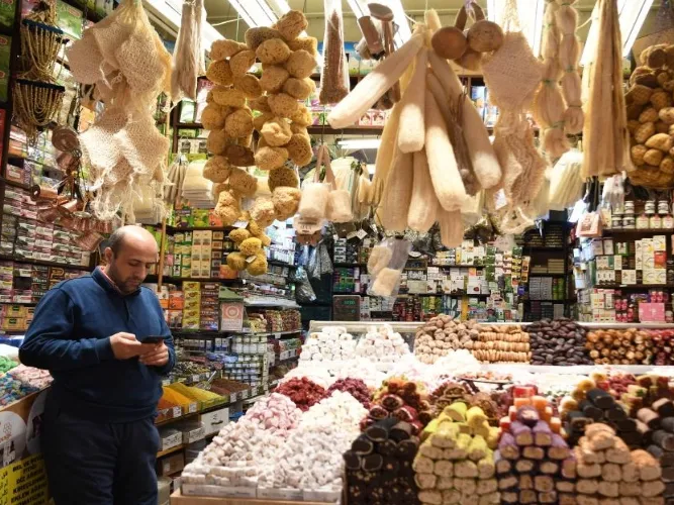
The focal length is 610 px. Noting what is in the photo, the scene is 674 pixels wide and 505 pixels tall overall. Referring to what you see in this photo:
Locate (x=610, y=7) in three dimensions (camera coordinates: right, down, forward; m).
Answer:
(0.98, -0.88, 2.19)

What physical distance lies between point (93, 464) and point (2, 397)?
527mm

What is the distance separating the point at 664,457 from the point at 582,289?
6.53m

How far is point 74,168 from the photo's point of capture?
3901 mm

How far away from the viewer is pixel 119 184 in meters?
2.64

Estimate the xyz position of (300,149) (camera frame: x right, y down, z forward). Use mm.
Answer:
(-175, -495, 2973)

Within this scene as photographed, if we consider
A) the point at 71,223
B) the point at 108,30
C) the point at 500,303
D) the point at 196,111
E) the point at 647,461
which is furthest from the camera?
the point at 500,303

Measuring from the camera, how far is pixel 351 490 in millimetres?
1901

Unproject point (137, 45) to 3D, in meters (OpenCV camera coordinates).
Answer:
(-0.82, -0.86, 2.57)

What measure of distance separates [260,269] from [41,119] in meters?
1.83

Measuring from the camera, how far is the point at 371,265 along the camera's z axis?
3662mm

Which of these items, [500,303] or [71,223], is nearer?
[71,223]

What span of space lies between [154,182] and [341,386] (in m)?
1.35

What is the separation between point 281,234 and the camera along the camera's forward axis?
7540 millimetres

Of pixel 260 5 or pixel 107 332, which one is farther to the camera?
pixel 260 5

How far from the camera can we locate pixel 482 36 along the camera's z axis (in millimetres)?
2048

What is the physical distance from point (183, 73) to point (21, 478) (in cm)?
195

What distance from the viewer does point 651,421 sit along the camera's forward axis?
188 cm

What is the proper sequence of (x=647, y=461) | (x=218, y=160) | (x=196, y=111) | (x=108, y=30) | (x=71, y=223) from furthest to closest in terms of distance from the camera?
(x=196, y=111) > (x=71, y=223) > (x=218, y=160) > (x=108, y=30) > (x=647, y=461)

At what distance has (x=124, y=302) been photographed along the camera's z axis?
3.04 meters

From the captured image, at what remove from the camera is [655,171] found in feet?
7.75

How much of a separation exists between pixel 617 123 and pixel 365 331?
2641 mm

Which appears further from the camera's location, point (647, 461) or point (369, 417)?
point (369, 417)
